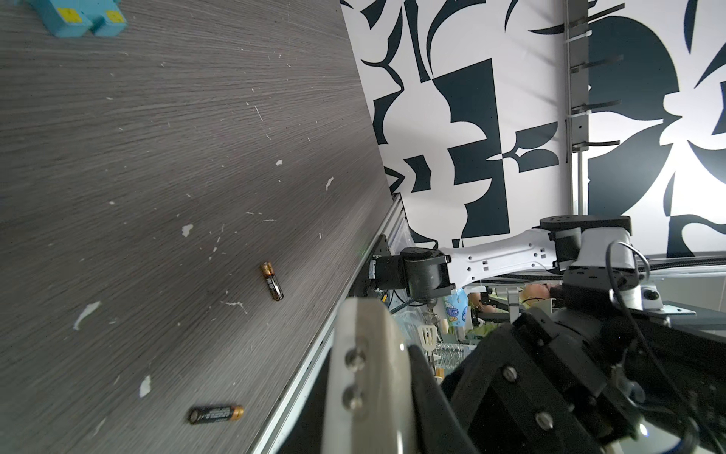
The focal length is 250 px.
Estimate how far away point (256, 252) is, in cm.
27.3
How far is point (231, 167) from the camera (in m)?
0.26
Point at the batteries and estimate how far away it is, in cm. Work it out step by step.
Position in the image: (271, 281)
Opposite edges: (264, 262), (279, 300)
Apparent size = sqrt((279 - 264)^2 + (300 - 262)^2) = 41 px
Physical size: about 4.4 cm
Depth = focal length * physical size / apparent size = 250 * 4.4 / 41 = 26.8 cm
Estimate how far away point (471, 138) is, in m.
0.65
